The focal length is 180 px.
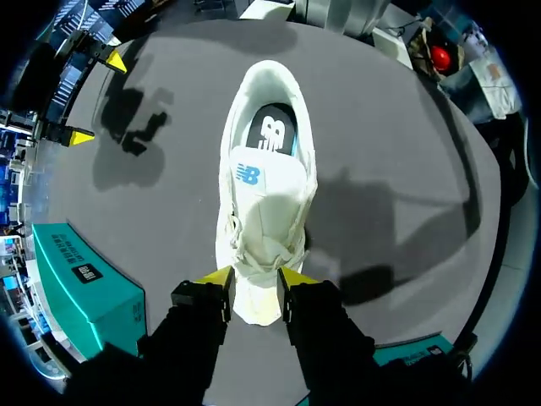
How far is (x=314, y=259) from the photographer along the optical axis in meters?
0.232

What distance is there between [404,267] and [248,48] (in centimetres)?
48.4

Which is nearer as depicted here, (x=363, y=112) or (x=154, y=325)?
(x=363, y=112)

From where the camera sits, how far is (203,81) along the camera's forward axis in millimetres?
250

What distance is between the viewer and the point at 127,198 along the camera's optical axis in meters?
0.257

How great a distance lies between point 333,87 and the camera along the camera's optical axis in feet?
0.765

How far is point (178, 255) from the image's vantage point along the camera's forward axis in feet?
0.810

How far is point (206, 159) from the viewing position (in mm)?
246

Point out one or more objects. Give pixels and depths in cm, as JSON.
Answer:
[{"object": "shoe", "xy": [264, 194], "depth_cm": 13.0}, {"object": "dark insole", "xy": [272, 131], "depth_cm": 19.4}]

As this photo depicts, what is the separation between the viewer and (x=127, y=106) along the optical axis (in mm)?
263

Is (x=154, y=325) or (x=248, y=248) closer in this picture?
(x=248, y=248)

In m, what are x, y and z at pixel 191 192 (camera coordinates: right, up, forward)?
(-0.104, 0.013, 0.247)

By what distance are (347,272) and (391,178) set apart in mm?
160

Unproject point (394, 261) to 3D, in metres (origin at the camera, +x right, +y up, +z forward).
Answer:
(0.213, -0.098, 0.221)

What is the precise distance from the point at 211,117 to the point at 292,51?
0.649ft

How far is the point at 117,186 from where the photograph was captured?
0.260m

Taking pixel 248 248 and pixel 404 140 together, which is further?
pixel 404 140

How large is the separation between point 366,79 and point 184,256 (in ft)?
1.420
